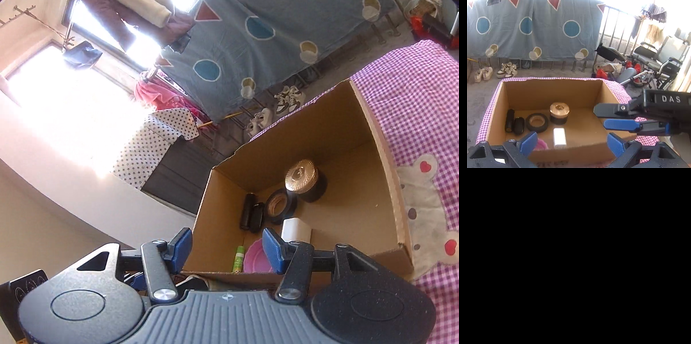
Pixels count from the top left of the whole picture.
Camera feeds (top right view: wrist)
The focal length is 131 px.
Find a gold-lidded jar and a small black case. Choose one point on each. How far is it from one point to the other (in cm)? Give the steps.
Gold-lidded jar: at (559, 113), depth ≈ 34.4 cm
Small black case: at (519, 126), depth ≈ 32.2 cm
Difference in the image plane ≈ 11.2 cm
Depth difference = 34.4 - 32.2 = 2.2 cm
Straight-line distance = √(difference in the image plane² + depth difference²) = √(11.2² + 2.2²) = 11.4 cm
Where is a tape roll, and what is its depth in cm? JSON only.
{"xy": [537, 122], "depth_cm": 34.9}
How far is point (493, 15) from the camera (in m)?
0.97
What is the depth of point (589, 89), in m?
0.40
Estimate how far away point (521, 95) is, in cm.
34.8
